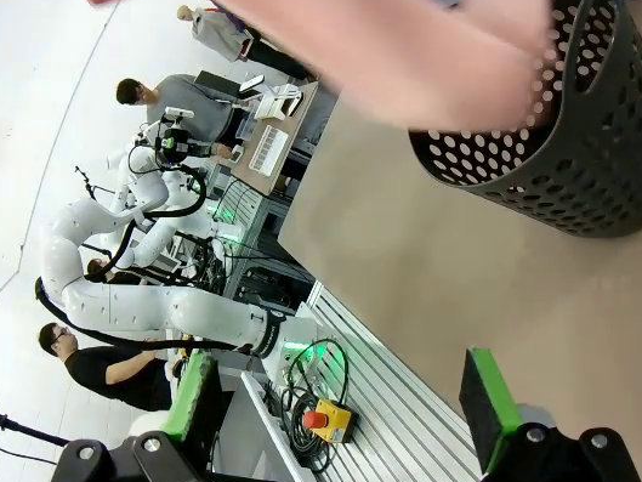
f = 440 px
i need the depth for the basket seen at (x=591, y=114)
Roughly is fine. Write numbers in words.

Two hundred forty-five millimetres.

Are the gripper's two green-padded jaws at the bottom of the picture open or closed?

Open

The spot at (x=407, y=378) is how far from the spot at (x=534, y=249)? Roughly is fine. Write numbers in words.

Four hundred eighteen millimetres.

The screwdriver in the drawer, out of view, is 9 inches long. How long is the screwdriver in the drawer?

The screwdriver in the drawer is 9 inches long.

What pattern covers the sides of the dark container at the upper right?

Rows of round holes

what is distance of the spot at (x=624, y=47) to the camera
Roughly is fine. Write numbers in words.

Two hundred twenty millimetres.

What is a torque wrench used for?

A torque wrench is used to tighten a bolt or nut to a specific torque.

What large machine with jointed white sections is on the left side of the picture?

It is a white robot arm.

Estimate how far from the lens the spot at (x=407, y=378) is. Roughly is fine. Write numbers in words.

Eight hundred one millimetres.

